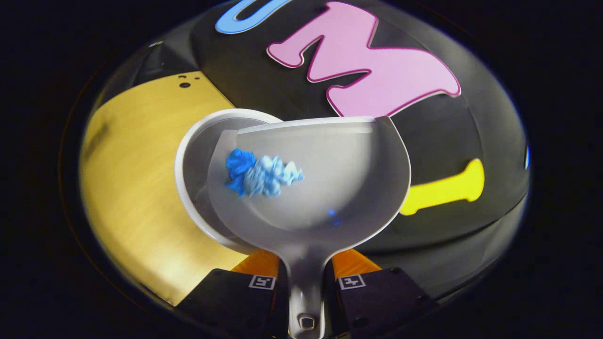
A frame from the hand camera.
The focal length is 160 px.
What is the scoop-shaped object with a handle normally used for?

Collecting swept-up dirt and rubbish.

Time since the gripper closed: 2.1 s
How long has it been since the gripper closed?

It has been 2.1 seconds since the gripper closed.

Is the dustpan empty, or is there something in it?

There are some crumpled blue pieces in it.

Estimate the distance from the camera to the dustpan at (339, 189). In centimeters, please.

15.7 centimetres

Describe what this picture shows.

A wide-angle view from a gripper shows a grey dustpan with crumpled blue pieces in it, held above a round grey rim, with a dark surface bearing large colourful letter shapes behind.

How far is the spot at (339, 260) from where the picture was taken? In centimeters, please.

9.0 centimetres

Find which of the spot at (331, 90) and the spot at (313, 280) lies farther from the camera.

the spot at (331, 90)

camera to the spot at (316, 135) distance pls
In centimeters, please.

16.2 centimetres

